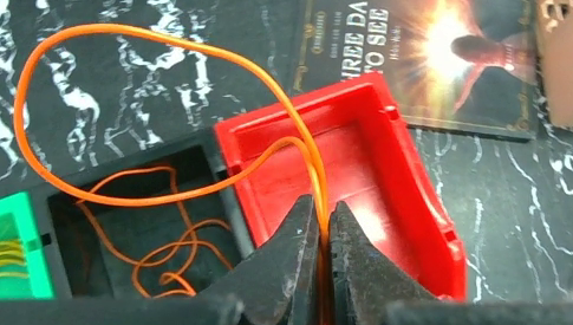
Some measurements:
In this photo, does the point at (149,124) lie less than 0.6 meters from the point the shot was taken from?

Yes

Could you work out the distance between the point at (529,235) and the point at (50,52)? Answer in m. Number only.

0.424

What depth would a depth sensor at the camera report for the point at (50,52)? Answer in m. Number only.

0.441

what's the real distance the point at (149,124) to the point at (414,43)
Answer in m. Number only.

0.232

Any idea how far the point at (464,134) is from the point at (221,232)? Answer in m. Number only.

0.214

